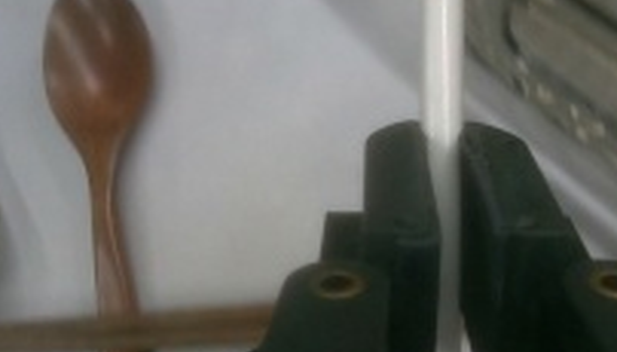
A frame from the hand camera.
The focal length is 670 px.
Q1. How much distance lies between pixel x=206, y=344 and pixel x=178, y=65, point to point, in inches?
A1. 4.1 inches.

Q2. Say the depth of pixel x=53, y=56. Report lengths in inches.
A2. 9.7 inches.

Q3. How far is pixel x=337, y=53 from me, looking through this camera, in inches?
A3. 9.5 inches.

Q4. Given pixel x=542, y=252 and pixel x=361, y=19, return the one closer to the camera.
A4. Pixel x=542, y=252.

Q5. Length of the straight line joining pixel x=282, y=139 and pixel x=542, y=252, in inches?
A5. 6.8 inches.

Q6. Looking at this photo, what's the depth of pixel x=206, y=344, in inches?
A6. 8.4 inches.

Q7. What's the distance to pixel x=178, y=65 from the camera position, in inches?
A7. 10.1 inches.

